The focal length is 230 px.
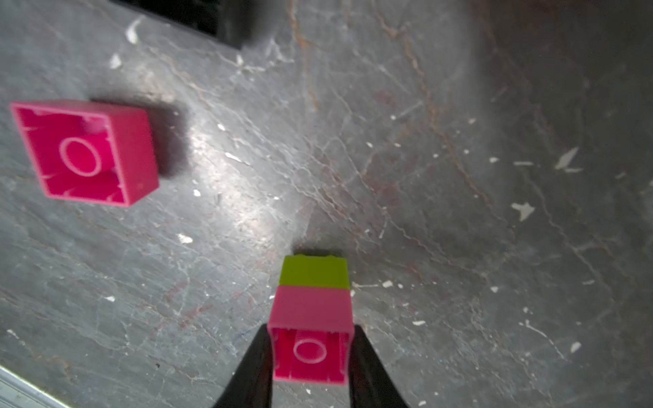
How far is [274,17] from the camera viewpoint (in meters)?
0.080

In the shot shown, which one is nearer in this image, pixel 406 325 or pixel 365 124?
pixel 365 124

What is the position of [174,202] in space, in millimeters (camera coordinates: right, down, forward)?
(-68, -1, 111)

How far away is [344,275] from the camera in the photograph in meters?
0.110

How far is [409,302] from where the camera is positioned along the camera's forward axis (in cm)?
13.3

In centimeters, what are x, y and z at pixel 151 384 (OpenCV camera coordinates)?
(-12.7, 13.0, 17.8)

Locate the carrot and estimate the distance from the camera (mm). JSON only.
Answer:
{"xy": [313, 308], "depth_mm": 95}

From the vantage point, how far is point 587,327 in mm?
136

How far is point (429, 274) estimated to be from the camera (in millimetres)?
124

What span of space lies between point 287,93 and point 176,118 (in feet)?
0.157

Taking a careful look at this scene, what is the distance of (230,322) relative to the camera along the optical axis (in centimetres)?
14.5

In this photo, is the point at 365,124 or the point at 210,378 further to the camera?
the point at 210,378

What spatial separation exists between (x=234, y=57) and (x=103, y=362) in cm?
21.9

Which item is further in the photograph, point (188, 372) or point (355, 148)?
point (188, 372)

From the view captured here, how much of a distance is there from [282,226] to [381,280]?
0.062 m

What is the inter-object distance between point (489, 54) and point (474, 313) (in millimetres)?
127

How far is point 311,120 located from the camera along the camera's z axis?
0.094 metres

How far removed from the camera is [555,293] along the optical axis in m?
0.127
